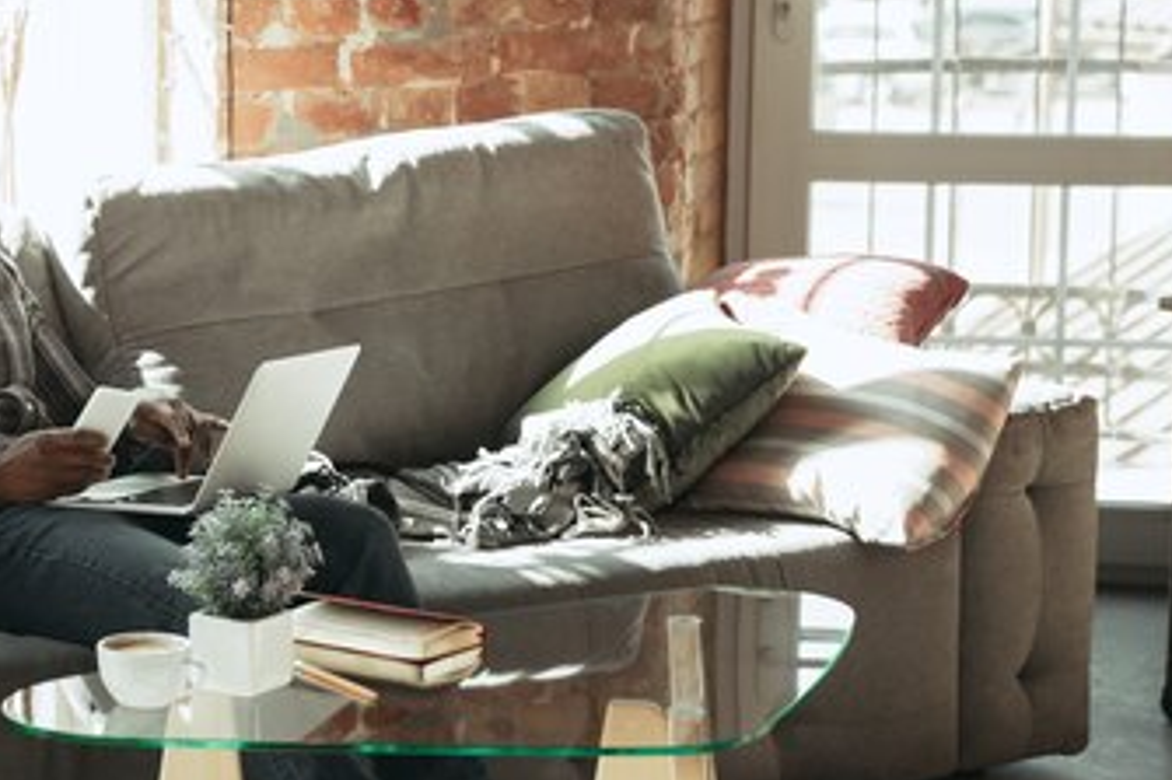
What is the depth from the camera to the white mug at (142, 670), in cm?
327.9
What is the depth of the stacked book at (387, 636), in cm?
332.2
